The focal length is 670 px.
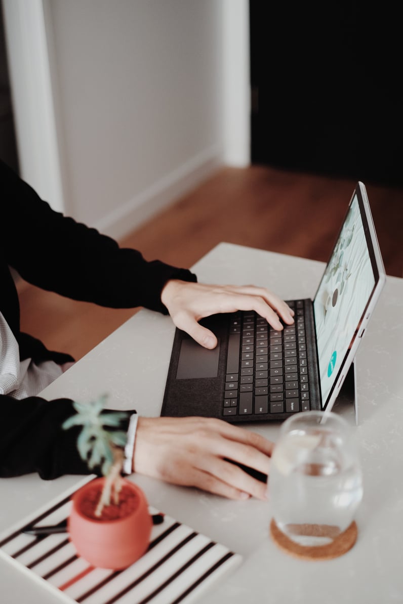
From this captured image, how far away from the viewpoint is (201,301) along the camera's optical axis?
1036 millimetres

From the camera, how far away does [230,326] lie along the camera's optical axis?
103 cm

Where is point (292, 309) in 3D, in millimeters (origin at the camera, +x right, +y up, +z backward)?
(144, -12, -1050)

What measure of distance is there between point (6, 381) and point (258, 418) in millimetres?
406

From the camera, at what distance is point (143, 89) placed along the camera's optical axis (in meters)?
2.99

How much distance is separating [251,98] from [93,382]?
302 centimetres

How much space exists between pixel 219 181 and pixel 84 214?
1.06m

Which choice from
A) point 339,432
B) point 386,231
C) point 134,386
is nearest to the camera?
point 339,432

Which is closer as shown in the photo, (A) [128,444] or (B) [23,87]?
(A) [128,444]

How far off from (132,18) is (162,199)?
2.82 feet

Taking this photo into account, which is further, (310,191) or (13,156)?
(310,191)

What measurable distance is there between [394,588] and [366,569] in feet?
0.10

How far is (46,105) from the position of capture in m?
2.46

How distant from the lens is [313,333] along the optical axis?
0.98 m

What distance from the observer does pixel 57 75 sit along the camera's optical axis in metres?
2.47

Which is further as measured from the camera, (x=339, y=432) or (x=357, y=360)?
(x=357, y=360)

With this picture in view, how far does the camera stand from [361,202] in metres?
0.92

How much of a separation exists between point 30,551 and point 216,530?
7.2 inches

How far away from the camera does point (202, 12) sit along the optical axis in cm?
327

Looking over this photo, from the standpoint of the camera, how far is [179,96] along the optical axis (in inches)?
129

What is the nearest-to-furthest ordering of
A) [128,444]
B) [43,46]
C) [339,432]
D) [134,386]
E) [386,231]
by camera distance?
[339,432]
[128,444]
[134,386]
[43,46]
[386,231]

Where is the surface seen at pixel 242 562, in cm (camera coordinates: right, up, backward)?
(4, -25, -63)

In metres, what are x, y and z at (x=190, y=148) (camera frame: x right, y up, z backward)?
(-0.06, 0.81, -3.51)
